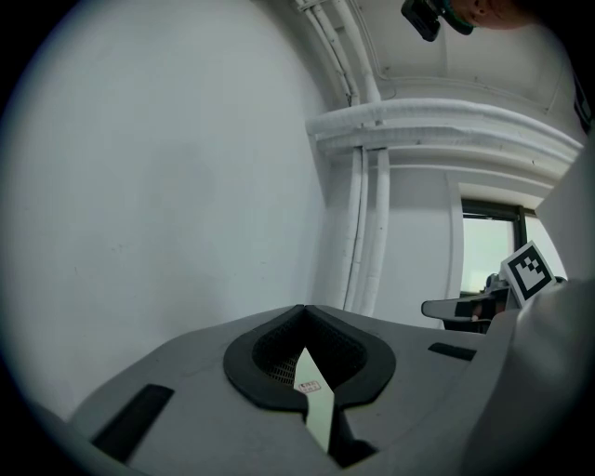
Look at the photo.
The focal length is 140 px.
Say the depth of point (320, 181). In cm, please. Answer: About 108.7 centimeters
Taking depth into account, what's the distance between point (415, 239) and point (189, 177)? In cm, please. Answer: About 129.6 centimeters
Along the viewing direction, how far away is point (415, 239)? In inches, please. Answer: About 33.5 inches
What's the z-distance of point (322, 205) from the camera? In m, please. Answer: About 1.149 meters
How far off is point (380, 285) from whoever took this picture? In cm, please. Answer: About 92.7 centimeters
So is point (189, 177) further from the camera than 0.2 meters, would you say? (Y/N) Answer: Y
